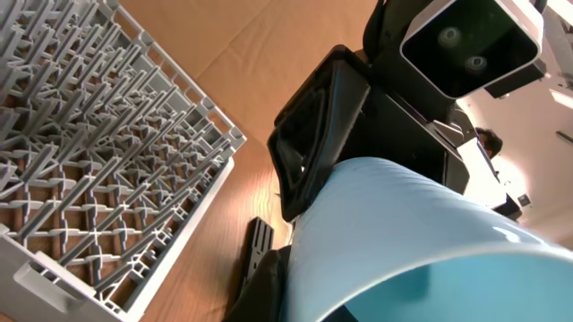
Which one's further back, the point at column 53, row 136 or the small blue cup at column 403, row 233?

the point at column 53, row 136

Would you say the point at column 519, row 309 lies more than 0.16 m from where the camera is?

no

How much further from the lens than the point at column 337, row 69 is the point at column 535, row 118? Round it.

3.62 m

